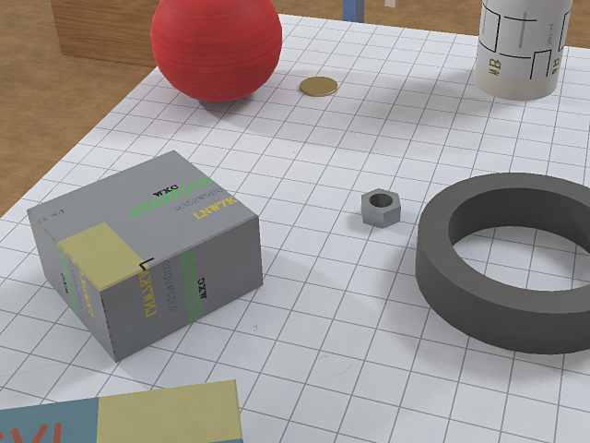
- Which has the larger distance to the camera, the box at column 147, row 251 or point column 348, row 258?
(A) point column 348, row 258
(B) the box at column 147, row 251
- (A)
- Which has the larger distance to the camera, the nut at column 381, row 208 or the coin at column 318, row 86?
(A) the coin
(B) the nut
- (A)
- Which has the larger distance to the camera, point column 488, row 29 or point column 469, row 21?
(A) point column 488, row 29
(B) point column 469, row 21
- (B)
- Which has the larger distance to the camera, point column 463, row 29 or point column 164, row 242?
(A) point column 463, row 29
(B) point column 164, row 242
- (A)
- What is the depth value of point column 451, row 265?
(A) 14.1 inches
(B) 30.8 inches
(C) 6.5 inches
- (A)
